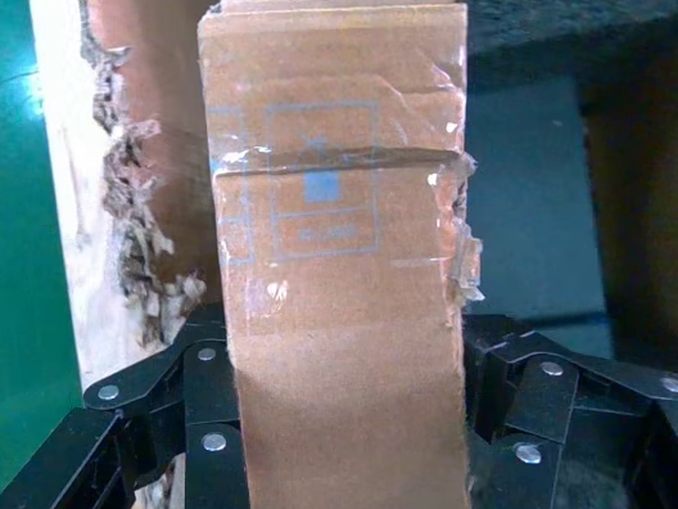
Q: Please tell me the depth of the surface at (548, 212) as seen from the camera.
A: Its depth is about 45.7 centimeters.
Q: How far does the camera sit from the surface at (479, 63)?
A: About 31.3 centimeters from the camera.
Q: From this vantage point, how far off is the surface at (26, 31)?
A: It's about 41.8 centimeters away.
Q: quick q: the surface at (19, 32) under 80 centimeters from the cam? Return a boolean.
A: true
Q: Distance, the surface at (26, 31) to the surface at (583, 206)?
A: About 45.5 centimeters.
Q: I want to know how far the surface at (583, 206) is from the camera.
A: It's about 45.5 centimeters away.
